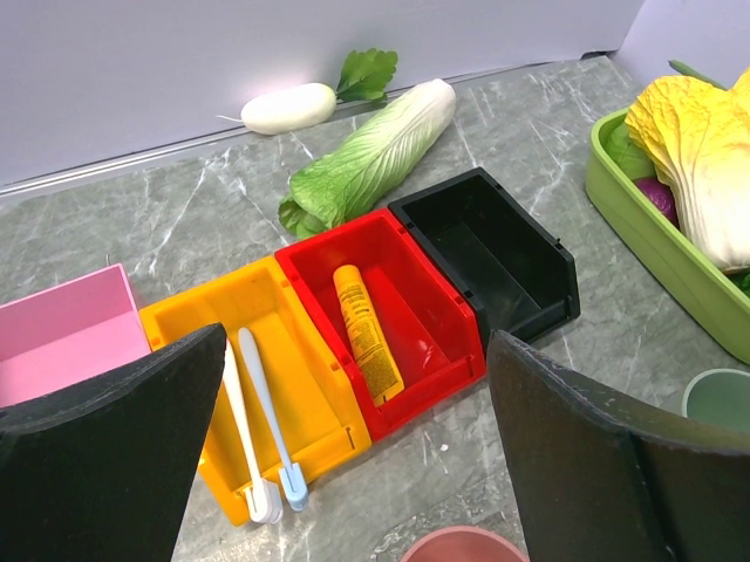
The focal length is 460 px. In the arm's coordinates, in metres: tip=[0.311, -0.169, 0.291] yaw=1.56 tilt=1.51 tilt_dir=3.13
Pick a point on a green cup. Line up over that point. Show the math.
Green cup: pixel (717, 397)
Going straight down, the gripper lands at: (343, 503)
Error right in the image: about 0.270 m
Error up in the image: about 0.058 m
Image right, in the arm's axes = (cos(yaw), sin(yaw)) = (cos(1.56), sin(1.56)) = (0.011, 1.000)
Image up, in the arm's axes = (-sin(yaw), cos(yaw)) = (-1.000, 0.011)
Move = error right * image right + error up * image up = 0.270 * (0.011, 1.000) + 0.058 * (-1.000, 0.011) = (-0.055, 0.271) m
New position = tip + move = (0.311, -0.169) + (-0.055, 0.271) = (0.256, 0.102) m
Length of the move = sqrt((-0.055)^2 + 0.271^2) = 0.277 m
Lined up already (within 0.02 m)? 0.277 >= 0.02, so no
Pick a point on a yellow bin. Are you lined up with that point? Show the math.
Yellow bin: pixel (321, 422)
Going straight down, the gripper lands at: (343, 503)
Error right in the image: about -0.022 m
Error up in the image: about 0.064 m
Image right, in the arm's axes = (cos(yaw), sin(yaw)) = (cos(1.56), sin(1.56)) = (0.011, 1.000)
Image up, in the arm's axes = (-sin(yaw), cos(yaw)) = (-1.000, 0.011)
Move = error right * image right + error up * image up = -0.022 * (0.011, 1.000) + 0.064 * (-1.000, 0.011) = (-0.064, -0.021) m
New position = tip + move = (0.311, -0.169) + (-0.064, -0.021) = (0.247, -0.190) m
Length of the move = sqrt((-0.064)^2 + (-0.021)^2) = 0.067 m
Lined up (within 0.02 m)? 0.067 >= 0.02, so no
